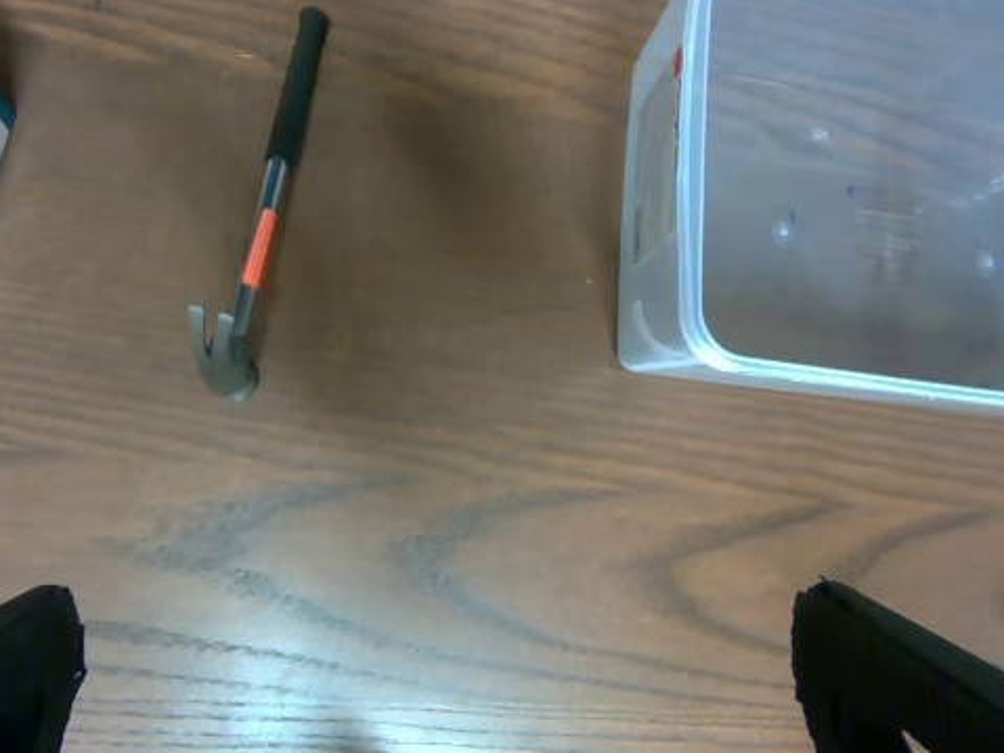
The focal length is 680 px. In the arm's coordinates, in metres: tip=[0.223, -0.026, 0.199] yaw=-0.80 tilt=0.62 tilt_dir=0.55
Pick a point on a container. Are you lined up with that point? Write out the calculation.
Container: at (868, 235)
Going straight down, the gripper lands at: (380, 520)
Offset right in the image: about 0.249 m
Offset up in the image: about 0.144 m
Image right, in the arm's axes = (cos(yaw), sin(yaw)) = (cos(-0.80), sin(-0.80)) = (0.697, -0.717)
Image up, in the arm's axes = (-sin(yaw), cos(yaw)) = (0.717, 0.697)
Move = offset right * image right + offset up * image up = 0.249 * (0.697, -0.717) + 0.144 * (0.717, 0.697) = (0.277, -0.078) m
New position = tip + move = (0.223, -0.026) + (0.277, -0.078) = (0.500, -0.104) m
Length of the move = sqrt(0.277^2 + (-0.078)^2) = 0.288 m
Lined up (within 0.02 m)? 0.288 >= 0.02, so no
